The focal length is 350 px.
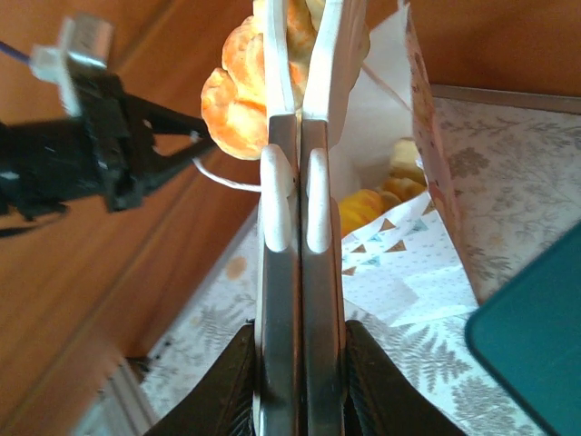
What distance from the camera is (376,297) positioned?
1.174 ft

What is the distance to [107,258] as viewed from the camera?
0.580 m

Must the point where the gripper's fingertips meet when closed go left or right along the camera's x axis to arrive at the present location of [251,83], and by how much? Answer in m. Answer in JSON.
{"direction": "left", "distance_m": 0.020}

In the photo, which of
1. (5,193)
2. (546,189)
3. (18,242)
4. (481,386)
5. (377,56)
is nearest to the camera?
(5,193)

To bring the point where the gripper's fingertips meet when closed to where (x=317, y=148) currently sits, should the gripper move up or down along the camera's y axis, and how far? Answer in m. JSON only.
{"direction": "up", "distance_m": 0.052}

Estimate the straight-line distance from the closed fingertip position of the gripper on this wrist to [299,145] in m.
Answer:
0.054

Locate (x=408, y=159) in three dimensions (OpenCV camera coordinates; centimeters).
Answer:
(14.2, -7.5, 42.8)

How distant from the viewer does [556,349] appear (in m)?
0.353

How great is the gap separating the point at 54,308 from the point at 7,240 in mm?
137

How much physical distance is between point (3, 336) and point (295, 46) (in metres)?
0.622

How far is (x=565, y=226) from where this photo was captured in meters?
0.406

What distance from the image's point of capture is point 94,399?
0.670 metres

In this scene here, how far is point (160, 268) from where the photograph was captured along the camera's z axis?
655 millimetres

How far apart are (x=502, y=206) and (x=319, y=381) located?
46.5 centimetres

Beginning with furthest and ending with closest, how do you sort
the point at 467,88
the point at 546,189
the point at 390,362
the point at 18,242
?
the point at 467,88
the point at 18,242
the point at 546,189
the point at 390,362

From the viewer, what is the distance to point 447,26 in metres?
0.526

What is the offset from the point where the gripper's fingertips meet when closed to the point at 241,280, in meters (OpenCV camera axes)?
(-0.092, 0.072, 0.533)

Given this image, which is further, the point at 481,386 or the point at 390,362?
the point at 481,386

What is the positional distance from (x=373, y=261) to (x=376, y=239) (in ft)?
0.105

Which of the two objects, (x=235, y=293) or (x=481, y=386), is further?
(x=235, y=293)

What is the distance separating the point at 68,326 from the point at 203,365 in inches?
9.19

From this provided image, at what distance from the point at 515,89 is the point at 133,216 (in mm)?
639

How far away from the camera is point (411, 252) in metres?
0.274

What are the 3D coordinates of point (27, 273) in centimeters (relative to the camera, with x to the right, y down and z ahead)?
(-38.4, 7.6, 50.8)

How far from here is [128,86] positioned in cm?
51.0

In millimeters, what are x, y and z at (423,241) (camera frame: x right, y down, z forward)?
(97, 15, 260)

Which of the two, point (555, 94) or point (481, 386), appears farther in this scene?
point (555, 94)
